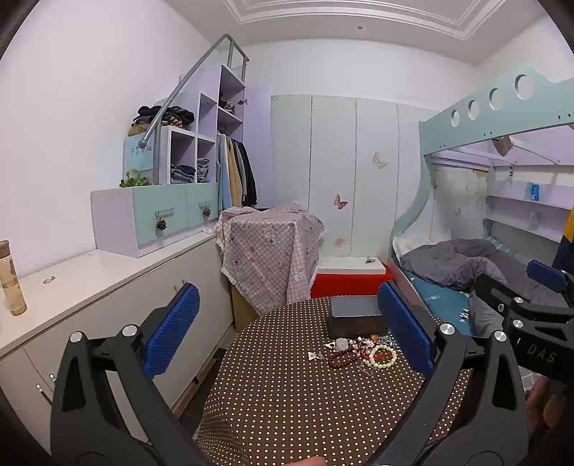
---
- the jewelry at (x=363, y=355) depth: 38.8 centimeters
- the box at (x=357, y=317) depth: 44.1 centimeters
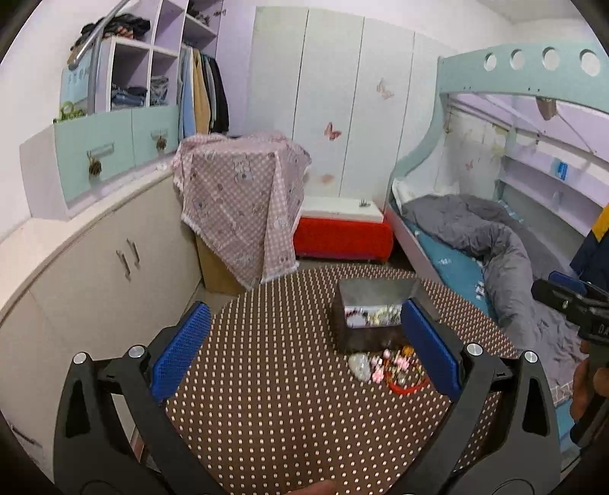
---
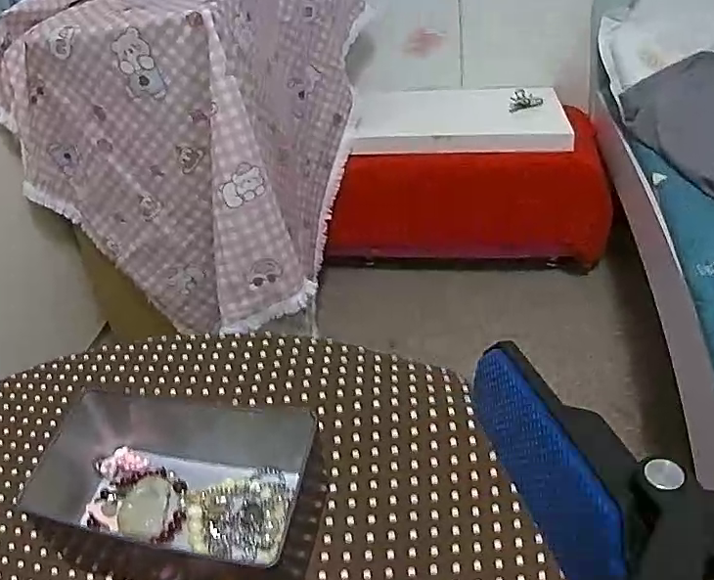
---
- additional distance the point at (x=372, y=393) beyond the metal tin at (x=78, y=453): 8.6 centimeters
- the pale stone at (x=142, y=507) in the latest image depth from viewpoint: 33.7 centimeters
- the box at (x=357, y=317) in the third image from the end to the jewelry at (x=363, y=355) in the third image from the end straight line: 9.0 centimeters
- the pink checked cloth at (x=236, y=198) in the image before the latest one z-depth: 101.0 centimeters
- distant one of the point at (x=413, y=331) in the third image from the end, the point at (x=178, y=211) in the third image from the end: The point at (x=178, y=211) in the third image from the end
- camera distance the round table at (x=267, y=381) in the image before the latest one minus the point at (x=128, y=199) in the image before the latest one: -35.8 centimeters
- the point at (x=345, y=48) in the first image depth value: 163.9 centimeters
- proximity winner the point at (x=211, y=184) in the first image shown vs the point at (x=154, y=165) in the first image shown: The point at (x=154, y=165) in the first image shown
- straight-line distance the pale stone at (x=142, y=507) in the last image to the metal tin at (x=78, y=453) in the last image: 5.1 centimeters
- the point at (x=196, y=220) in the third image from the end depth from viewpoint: 119.0 centimeters
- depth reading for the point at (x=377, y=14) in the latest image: 152.3 centimeters
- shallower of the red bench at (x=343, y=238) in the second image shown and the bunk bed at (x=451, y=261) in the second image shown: The bunk bed
